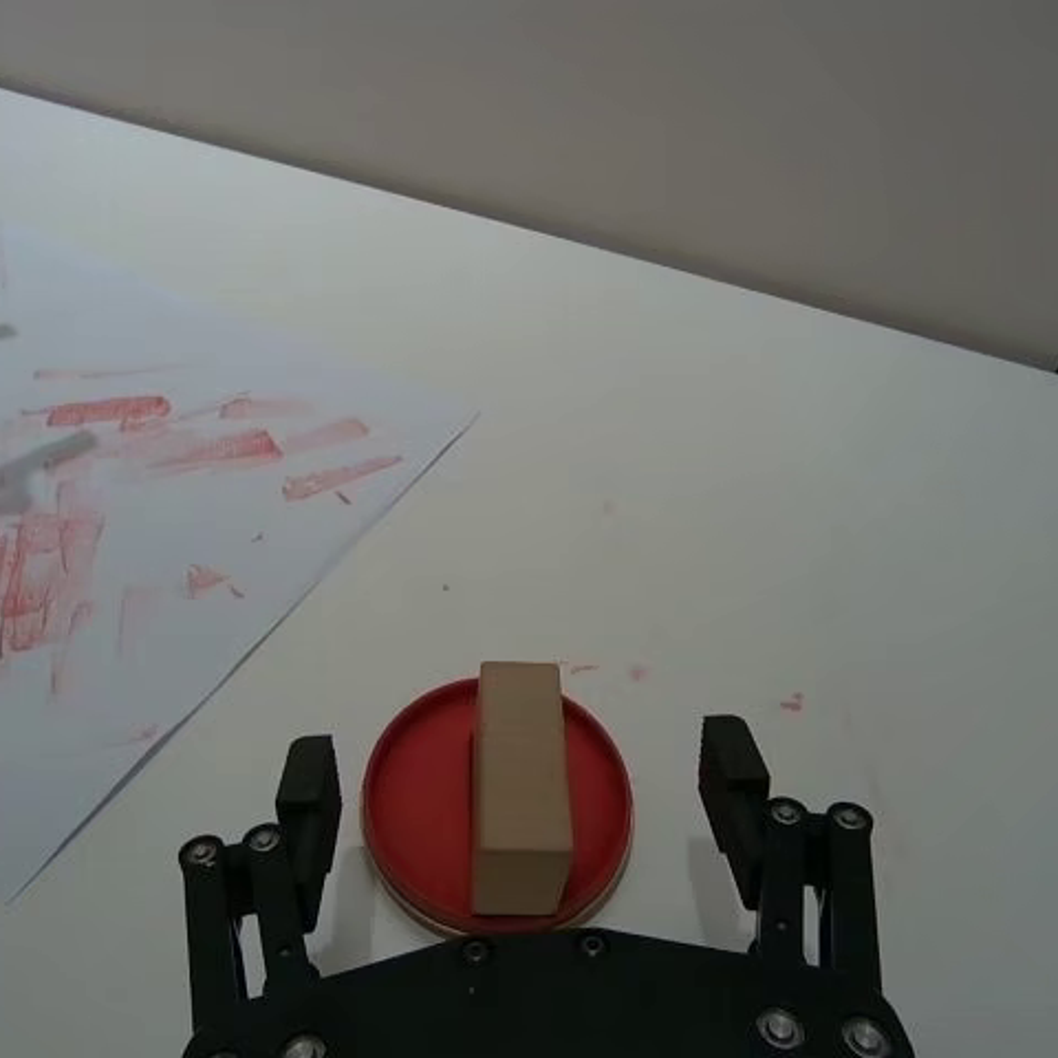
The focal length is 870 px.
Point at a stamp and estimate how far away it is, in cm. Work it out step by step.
Location: (519, 783)
Endpoints: (522, 662), (522, 915)
Size in the image = 915 - 662 = 253 px
Real size ~ 5.5 cm
Distance = focal length * real size / size in the image = 870 * 5.5 / 253 = 18.9 cm
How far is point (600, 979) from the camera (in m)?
0.106
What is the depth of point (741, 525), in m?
0.298
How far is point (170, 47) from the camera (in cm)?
46.7
